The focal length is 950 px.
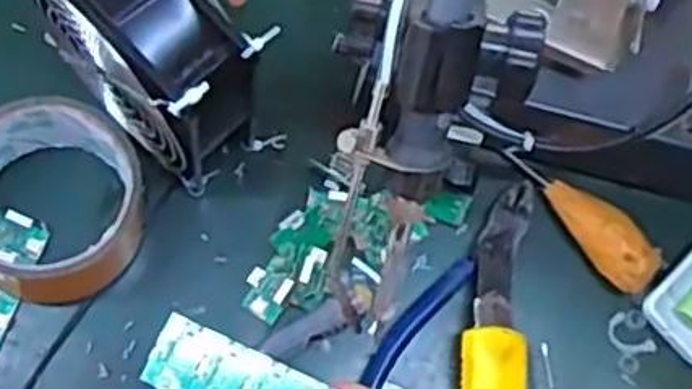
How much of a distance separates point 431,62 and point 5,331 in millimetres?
257

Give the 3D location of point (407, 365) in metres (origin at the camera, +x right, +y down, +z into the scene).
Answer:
(0.029, 0.082, 0.463)

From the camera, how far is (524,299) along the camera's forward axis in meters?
0.47

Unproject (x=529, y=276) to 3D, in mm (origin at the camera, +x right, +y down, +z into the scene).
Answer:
(89, 40, 478)

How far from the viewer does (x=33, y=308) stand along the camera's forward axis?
1.480 ft

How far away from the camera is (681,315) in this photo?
1.556ft

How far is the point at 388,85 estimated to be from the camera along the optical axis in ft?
1.07

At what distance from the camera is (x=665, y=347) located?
0.47 metres

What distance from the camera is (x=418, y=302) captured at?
46.9cm

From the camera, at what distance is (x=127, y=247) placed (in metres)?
0.46

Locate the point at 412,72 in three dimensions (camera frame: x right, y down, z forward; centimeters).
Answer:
(2.2, -4.1, 31.9)

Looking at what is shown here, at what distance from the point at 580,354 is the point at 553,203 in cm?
7.4

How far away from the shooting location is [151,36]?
38.2cm

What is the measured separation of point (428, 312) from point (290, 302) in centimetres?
6.7

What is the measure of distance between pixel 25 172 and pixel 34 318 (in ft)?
0.24

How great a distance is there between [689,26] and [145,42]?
244 millimetres

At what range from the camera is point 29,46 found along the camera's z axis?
492 millimetres

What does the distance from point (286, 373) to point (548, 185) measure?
6.88 inches
